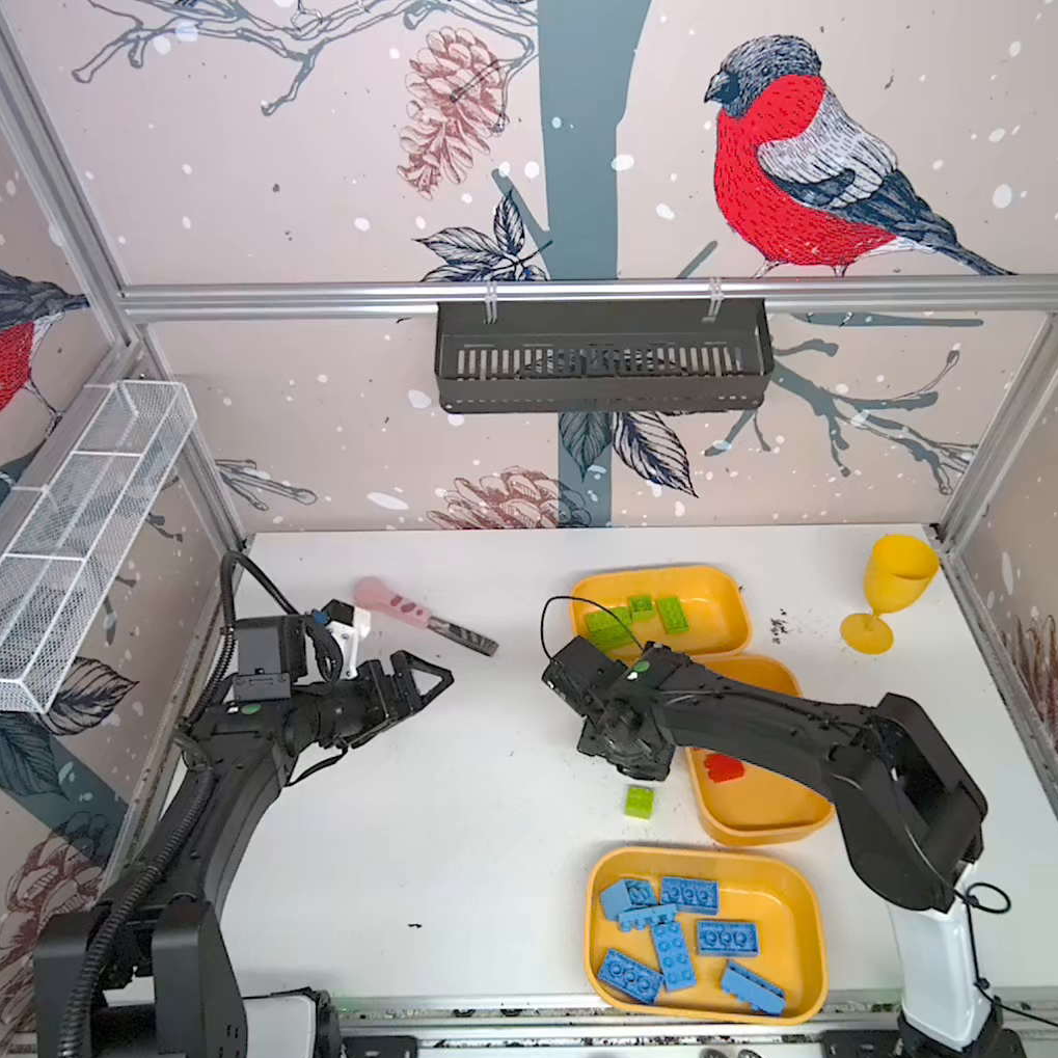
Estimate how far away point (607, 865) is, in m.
0.83
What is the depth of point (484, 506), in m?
1.26
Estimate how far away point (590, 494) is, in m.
1.25
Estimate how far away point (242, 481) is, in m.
1.21
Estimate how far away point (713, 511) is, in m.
1.27
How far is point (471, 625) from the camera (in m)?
1.13
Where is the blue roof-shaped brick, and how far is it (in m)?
(619, 896), 0.831 m
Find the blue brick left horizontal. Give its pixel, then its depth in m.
(622, 972), 0.790 m
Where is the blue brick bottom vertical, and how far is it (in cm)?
(640, 918), 82.3 cm
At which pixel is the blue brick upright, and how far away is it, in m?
(676, 968), 0.799 m
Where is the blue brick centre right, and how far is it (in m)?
(719, 938), 0.813 m
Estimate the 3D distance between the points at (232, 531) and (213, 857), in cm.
87.7
